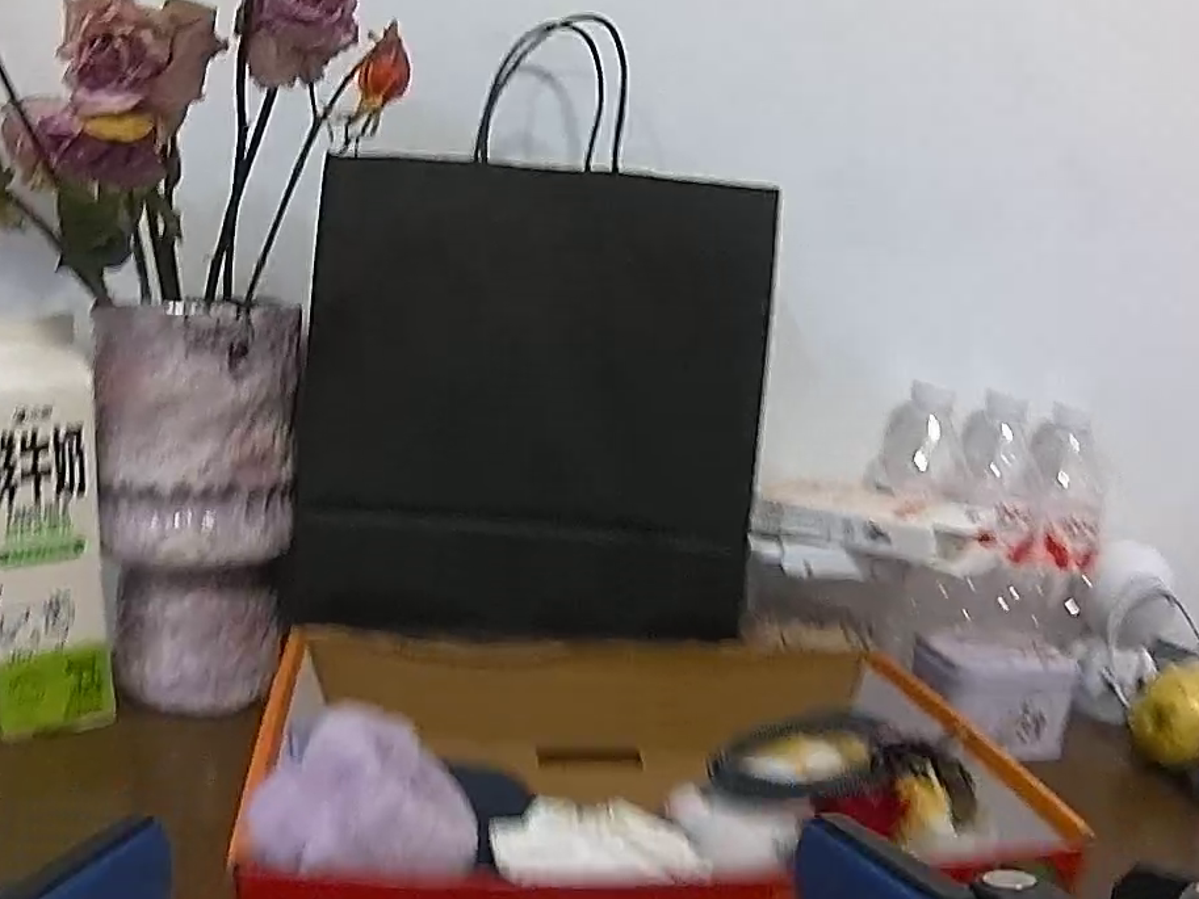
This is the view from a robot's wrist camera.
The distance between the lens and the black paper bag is 51.6 cm.
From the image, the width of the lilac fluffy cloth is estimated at 5.4 cm.
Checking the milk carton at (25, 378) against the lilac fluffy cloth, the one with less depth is the lilac fluffy cloth.
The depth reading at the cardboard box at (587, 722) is 53.4 cm.
